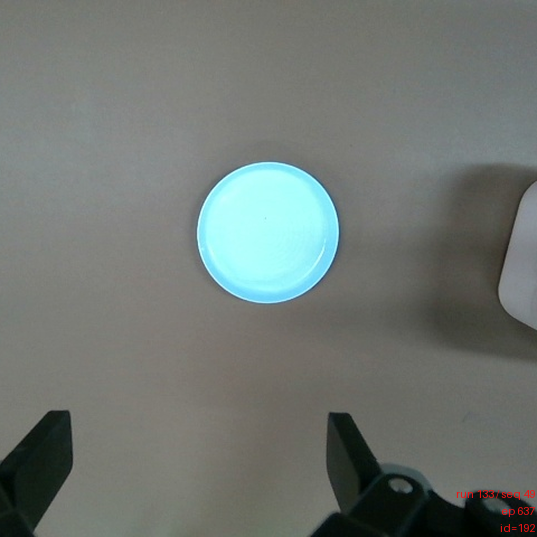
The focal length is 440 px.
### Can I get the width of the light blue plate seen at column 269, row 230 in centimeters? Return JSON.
{"value_cm": 18.8}

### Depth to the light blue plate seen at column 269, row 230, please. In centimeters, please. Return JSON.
{"value_cm": 58.6}

